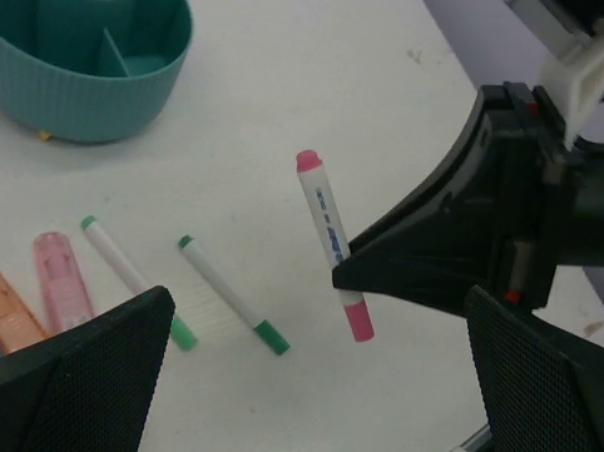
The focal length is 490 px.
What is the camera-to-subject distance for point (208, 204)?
0.429 meters

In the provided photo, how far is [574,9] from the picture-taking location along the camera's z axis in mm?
161

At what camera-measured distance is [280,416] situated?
372 millimetres

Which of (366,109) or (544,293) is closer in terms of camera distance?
(544,293)

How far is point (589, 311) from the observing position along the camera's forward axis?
1.987 ft

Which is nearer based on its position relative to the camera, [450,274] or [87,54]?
[450,274]

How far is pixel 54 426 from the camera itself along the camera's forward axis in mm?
92

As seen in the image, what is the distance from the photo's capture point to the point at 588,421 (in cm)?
7.5

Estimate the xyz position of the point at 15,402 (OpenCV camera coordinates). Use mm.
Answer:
(-47, 29, 82)

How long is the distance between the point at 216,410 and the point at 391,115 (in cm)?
40.4

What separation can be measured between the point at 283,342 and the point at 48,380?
0.311 metres

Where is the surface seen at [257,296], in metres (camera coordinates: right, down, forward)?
(-0.036, 0.059, 0.410)

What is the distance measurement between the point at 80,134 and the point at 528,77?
608 millimetres

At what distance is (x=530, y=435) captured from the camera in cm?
9.8

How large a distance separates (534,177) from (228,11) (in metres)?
0.458

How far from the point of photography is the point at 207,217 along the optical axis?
1.388ft

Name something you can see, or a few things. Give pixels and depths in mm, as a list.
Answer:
- teal organiser (69, 89): 330 mm

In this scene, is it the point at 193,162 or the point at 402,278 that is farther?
the point at 193,162
